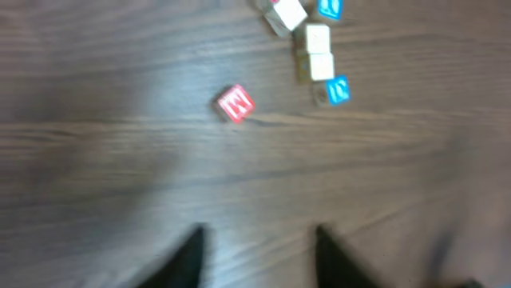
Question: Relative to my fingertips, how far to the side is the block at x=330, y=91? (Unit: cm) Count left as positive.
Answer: -9.0

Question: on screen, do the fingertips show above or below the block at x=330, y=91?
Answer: below

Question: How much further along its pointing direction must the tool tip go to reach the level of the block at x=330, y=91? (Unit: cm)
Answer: 23.6

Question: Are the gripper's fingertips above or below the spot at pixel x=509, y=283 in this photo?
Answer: above

